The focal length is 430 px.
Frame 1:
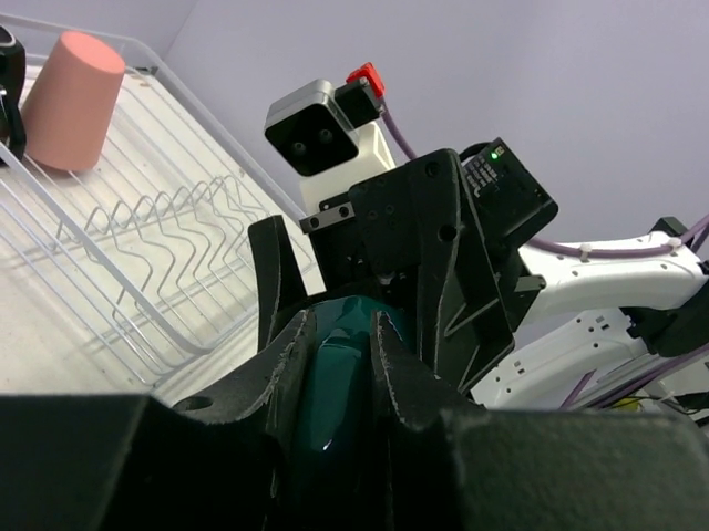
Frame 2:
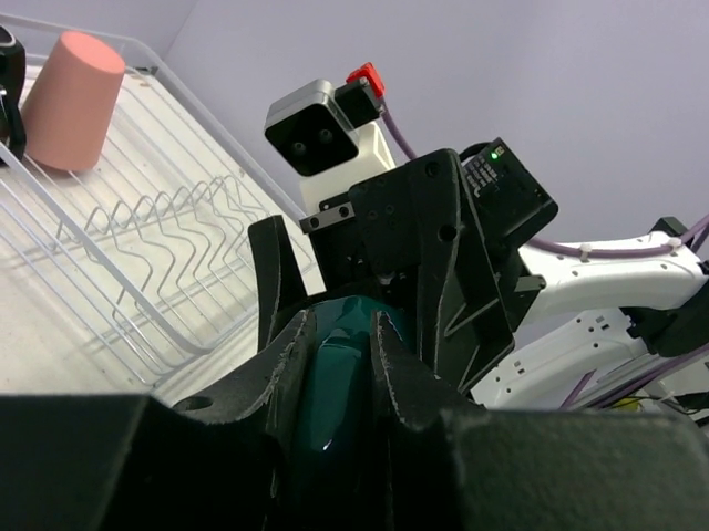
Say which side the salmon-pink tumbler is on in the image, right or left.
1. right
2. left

2.

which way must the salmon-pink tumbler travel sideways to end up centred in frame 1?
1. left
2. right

2.

